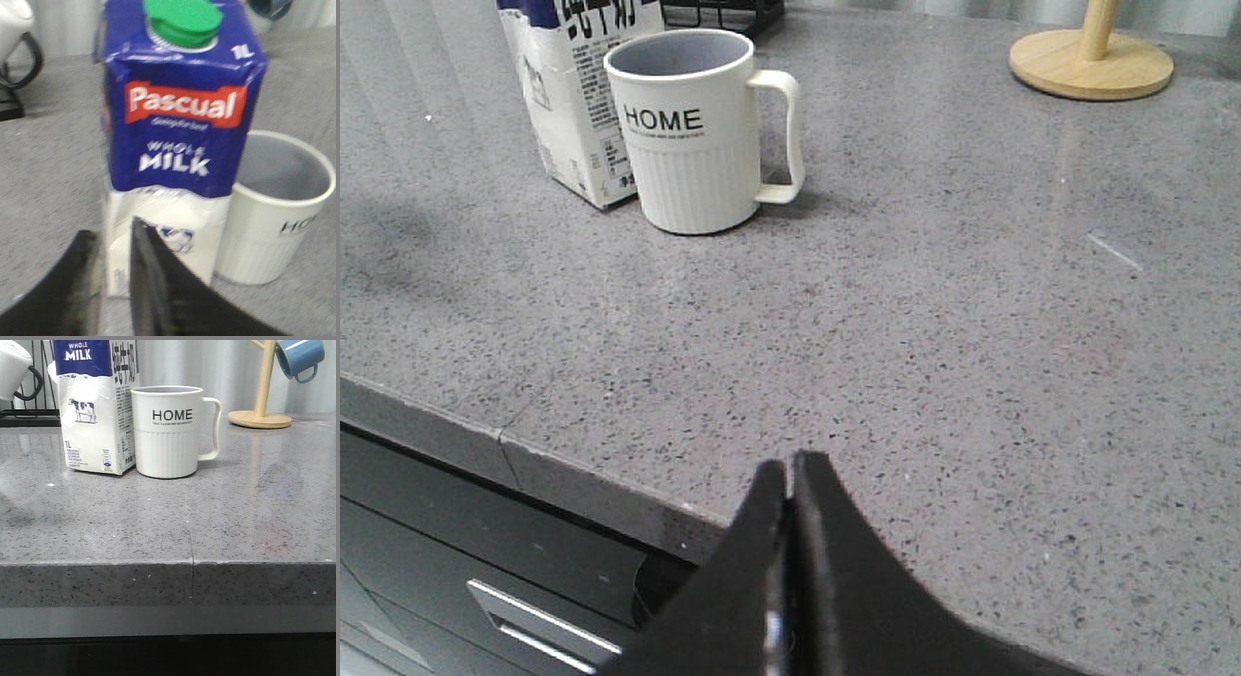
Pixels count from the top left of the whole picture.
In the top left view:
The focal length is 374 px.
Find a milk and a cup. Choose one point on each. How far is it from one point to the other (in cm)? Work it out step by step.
Milk: pixel (183, 138), depth ≈ 18.8 cm
Cup: pixel (275, 215), depth ≈ 23.5 cm
Difference in the image plane ≈ 7.9 cm
Depth difference = 23.5 − 18.8 = 4.7 cm
Straight-line distance = √(difference in the image plane² + depth difference²) = √(7.9² + 4.7²) = 9.2 cm
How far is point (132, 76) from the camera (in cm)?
16.9
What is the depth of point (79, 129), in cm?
45.6
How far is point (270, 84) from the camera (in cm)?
57.9
